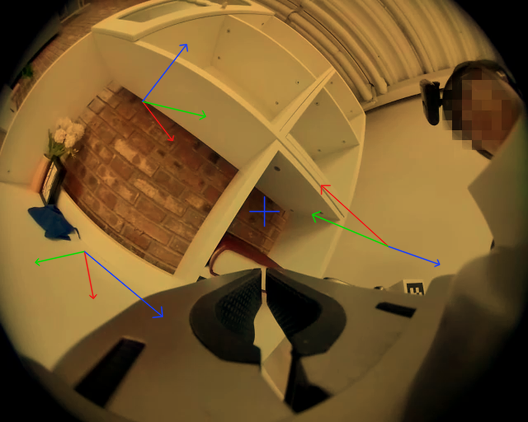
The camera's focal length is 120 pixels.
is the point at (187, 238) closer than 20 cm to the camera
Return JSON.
{"answer": false}
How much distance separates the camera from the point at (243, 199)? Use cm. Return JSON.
{"answer_cm": 18}
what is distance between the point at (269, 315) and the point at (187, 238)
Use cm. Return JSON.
{"answer_cm": 36}
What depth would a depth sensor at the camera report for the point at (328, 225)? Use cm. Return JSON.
{"answer_cm": 32}
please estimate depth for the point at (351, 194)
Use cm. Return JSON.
{"answer_cm": 32}
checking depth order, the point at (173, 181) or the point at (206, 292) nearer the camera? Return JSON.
{"answer": "point at (206, 292)"}
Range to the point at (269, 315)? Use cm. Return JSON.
{"answer_cm": 29}
